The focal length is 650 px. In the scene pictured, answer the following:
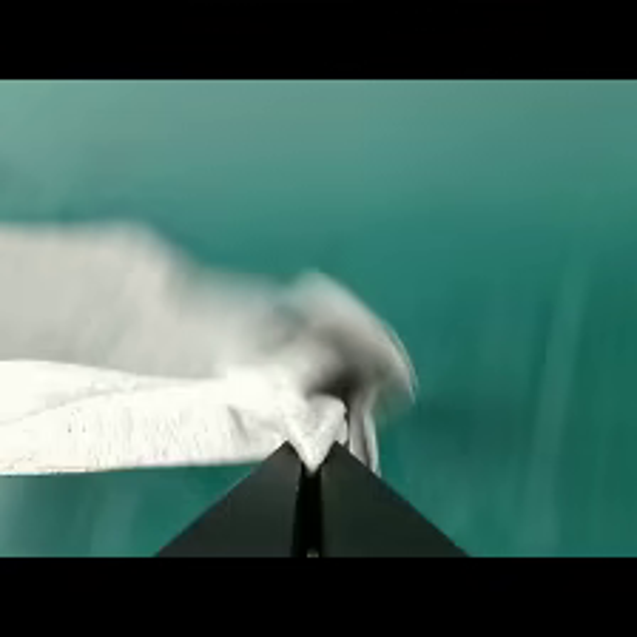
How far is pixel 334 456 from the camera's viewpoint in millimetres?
148

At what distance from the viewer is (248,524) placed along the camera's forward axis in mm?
114

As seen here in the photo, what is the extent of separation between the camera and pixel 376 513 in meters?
0.118

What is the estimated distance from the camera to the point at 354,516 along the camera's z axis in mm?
117

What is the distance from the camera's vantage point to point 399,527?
11.2 centimetres
